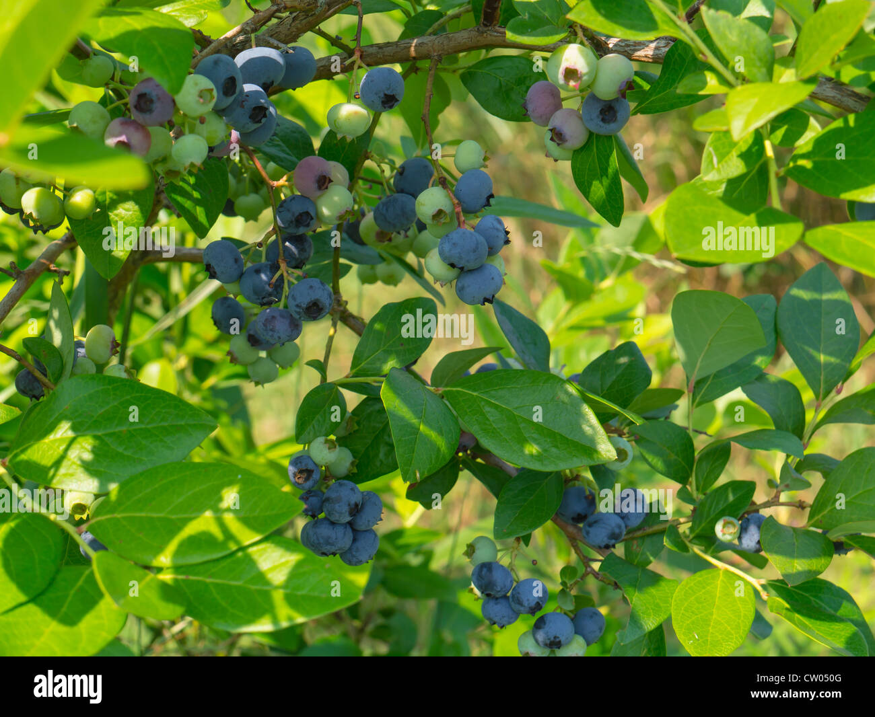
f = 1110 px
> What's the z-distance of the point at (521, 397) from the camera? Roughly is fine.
34 cm
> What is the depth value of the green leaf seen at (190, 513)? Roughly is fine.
30 cm
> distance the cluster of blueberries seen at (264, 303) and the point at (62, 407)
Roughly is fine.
8 cm
